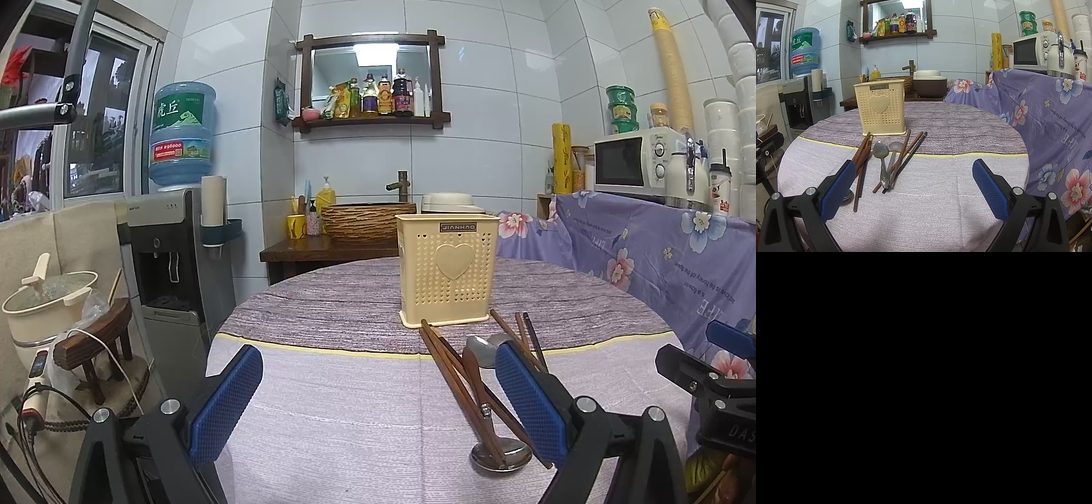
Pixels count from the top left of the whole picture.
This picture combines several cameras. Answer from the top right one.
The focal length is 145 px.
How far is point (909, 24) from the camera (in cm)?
111.8
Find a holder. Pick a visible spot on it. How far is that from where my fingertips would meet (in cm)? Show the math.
Where the fingertips would meet: pixel (914, 159), depth ≈ 12.9 cm
Holder: pixel (881, 108), depth ≈ 39.6 cm
Forward = object depth − fingertip depth = 39.6 − 12.9 = 26.7 cm
Right of the fingertips ≈ -9.1 cm
Down from the fingertips ≈ -6.7 cm
Straight-line distance = √(forward² + right² + down²) = √(26.7² + (-9.1)² + (-6.7)²) = 29.0 cm
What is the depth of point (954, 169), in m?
0.255
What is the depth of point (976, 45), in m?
1.221
